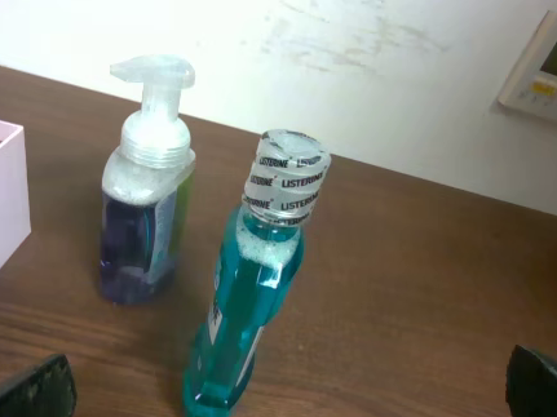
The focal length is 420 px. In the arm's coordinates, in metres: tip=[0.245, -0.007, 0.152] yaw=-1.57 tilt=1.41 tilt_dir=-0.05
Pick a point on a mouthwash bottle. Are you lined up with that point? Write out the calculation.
Mouthwash bottle: at (261, 248)
Spot straight below the gripper: below the image
Offset right in the image ≈ 0.001 m
Offset up in the image ≈ 0.084 m
Image right, in the arm's axes = (cos(yaw), sin(yaw)) = (cos(-1.57), sin(-1.57)) = (0.001, -1.000)
Image up, in the arm's axes = (-sin(yaw), cos(yaw)) = (1.000, 0.001)
Move = offset right × image right + offset up × image up = 0.001 × (0.001, -1.000) + 0.084 × (1.000, 0.001) = (0.084, -0.001) m
Target = tip + move = (0.245, -0.007) + (0.084, -0.001) = (0.329, -0.008) m
Length of the move = √(0.084² + (-0.001)²) = 0.084 m
Lined up (within 0.02 m)? 0.084 ≥ 0.02, so no
